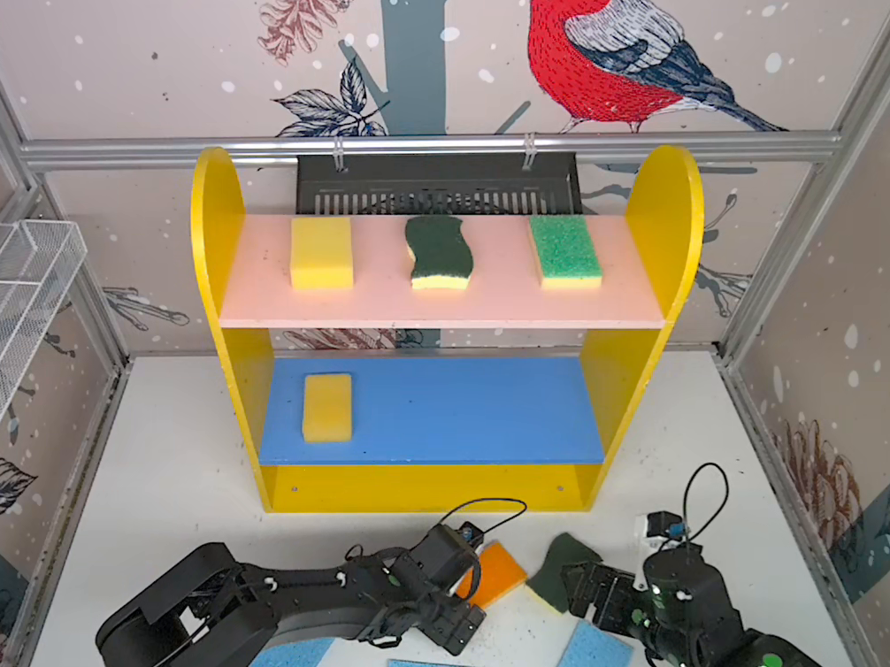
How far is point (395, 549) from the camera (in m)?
0.736
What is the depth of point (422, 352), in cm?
127.7
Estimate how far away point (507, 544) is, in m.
0.975
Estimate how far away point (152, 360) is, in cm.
125.6
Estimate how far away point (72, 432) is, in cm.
114.2
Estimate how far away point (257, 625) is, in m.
0.473
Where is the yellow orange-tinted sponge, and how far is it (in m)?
(326, 397), 0.946 m
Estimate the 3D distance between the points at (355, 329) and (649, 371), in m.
0.625
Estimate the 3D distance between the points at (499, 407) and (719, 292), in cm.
53.9
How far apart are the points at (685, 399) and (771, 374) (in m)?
0.155
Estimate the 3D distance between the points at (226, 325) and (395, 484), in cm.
42.6
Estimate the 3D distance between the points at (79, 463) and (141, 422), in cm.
13.1
